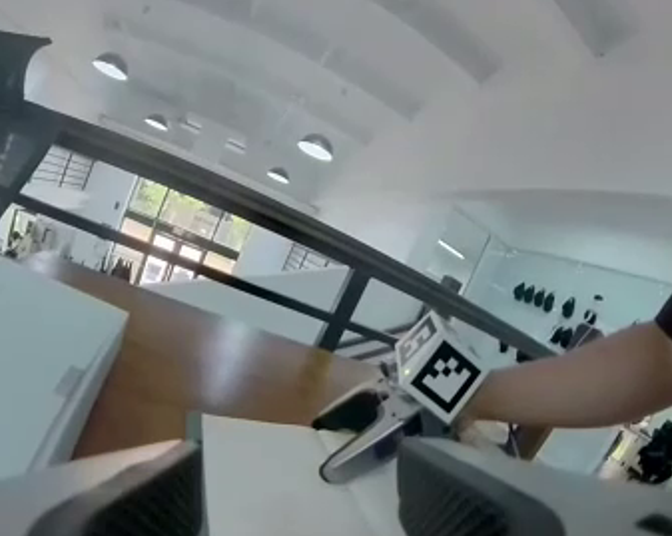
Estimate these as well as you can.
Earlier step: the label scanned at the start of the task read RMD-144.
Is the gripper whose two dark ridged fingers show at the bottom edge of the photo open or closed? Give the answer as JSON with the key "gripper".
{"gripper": "open"}
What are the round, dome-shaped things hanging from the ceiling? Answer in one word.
Lamps
Need depth of the surface at (52, 130) from the camera. Give it in inches. Return JSON.
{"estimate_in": 15.5}
how far is it the surface at (146, 443) to the spot at (278, 487)
Give it in inches. Return JSON.
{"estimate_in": 4.8}
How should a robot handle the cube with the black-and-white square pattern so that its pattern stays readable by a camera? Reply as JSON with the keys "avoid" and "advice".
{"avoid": "covering or scratching the printed faces", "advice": "keep the patterned faces clean and in clear view"}
Tell me the distance from the viewpoint to the surface at (296, 389). Give it in inches. Return JSON.
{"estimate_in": 17.4}
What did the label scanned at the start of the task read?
RMD-144
